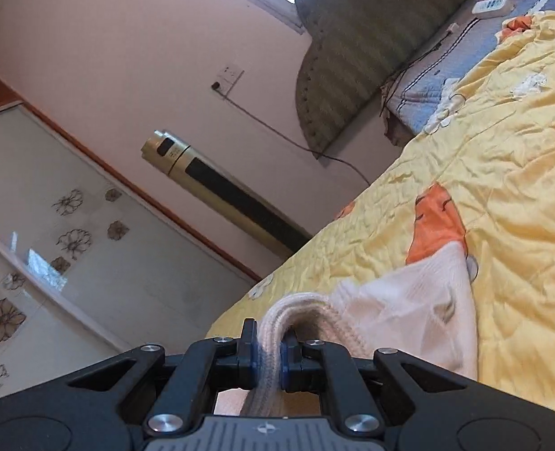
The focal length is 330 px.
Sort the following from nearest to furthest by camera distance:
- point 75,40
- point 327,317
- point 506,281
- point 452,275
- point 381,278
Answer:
point 327,317 → point 506,281 → point 452,275 → point 381,278 → point 75,40

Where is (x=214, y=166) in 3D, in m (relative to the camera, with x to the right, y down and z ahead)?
(-0.209, -0.199, 1.103)

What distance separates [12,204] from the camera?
1.130m

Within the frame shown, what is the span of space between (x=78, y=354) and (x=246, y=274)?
3.421 feet

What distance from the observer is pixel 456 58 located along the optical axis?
0.732 meters

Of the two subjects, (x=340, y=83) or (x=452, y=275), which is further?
(x=340, y=83)

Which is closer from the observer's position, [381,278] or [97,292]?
[381,278]

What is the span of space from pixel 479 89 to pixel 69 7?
6.249ft

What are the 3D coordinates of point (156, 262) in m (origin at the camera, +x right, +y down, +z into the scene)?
(-0.570, 0.168, 1.500)

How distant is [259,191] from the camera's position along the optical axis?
157.9cm

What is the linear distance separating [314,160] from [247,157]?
30.7 cm

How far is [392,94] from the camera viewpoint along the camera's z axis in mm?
1063

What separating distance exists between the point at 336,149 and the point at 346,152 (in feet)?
0.153

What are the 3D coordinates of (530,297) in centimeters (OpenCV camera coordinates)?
(19.2, 5.0, 19.4)

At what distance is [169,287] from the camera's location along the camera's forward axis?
145.0cm

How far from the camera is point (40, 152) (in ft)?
4.656

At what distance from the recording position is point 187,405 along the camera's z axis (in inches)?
2.31

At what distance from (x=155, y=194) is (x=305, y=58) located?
104.1 centimetres

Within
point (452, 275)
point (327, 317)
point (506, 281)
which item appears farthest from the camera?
point (452, 275)

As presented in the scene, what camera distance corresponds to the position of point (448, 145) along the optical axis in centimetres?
47.5

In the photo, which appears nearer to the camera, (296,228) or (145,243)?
(296,228)

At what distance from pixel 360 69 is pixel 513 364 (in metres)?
1.290

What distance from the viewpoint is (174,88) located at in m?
1.430
